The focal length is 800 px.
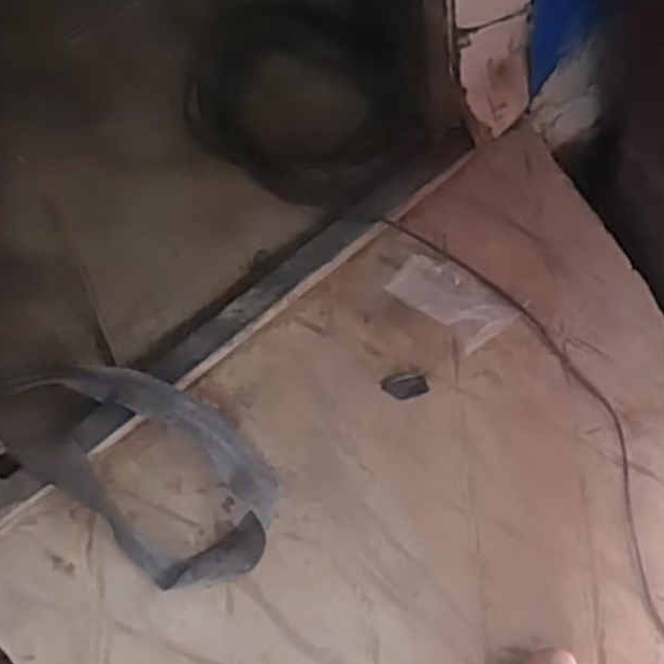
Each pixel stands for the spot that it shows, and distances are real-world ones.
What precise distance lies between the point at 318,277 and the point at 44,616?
2.025 ft

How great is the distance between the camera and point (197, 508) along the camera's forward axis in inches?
46.89

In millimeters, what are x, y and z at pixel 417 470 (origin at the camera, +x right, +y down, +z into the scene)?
(136, 217, 1212)

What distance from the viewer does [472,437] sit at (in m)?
1.22

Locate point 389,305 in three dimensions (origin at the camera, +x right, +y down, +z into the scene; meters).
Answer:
(0.097, -0.038, 1.266)

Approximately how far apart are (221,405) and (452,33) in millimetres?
623

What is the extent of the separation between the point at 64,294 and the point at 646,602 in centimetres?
102.9

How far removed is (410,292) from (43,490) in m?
0.59

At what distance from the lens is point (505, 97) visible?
1.27 m

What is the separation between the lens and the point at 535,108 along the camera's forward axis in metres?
1.32

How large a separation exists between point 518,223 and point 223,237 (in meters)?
0.47

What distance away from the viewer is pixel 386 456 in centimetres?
121.2

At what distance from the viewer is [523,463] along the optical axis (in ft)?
4.02

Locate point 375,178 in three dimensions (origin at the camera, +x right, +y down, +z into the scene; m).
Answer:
(0.077, -0.239, 1.301)

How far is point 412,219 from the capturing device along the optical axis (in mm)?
1289

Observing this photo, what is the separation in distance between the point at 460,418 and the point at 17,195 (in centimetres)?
80.2

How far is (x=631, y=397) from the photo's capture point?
4.041 feet

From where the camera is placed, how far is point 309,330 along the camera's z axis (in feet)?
4.06
